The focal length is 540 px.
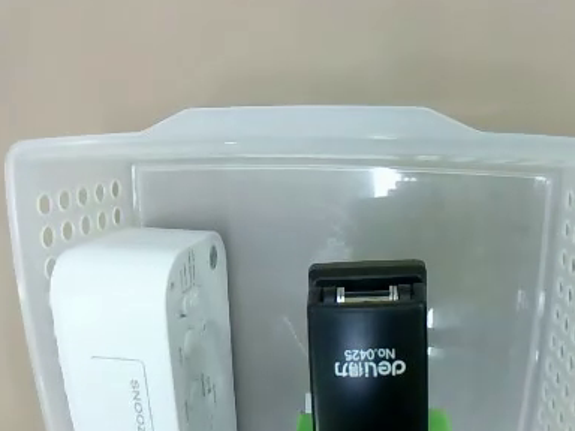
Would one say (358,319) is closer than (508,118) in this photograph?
Yes

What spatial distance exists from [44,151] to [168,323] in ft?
0.240

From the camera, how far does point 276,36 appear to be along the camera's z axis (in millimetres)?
225

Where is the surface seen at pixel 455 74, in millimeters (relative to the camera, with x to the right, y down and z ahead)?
(68, -60, 212)

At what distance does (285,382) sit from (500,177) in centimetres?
13.5

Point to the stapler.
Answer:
(366, 406)

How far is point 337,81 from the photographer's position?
0.730 feet

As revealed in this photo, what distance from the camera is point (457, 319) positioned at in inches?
8.86

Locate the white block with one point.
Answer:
(147, 374)

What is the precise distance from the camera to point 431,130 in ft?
0.477

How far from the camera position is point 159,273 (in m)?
0.177

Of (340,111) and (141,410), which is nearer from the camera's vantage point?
(340,111)

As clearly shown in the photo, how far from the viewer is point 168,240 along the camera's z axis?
0.672 ft

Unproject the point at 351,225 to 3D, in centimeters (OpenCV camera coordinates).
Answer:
(2.7, 0.4, 22.9)

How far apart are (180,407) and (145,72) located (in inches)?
5.81

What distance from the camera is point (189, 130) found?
0.523ft

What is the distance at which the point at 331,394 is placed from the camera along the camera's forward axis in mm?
119

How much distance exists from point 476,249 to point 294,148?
0.090 meters

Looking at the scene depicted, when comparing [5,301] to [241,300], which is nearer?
[241,300]
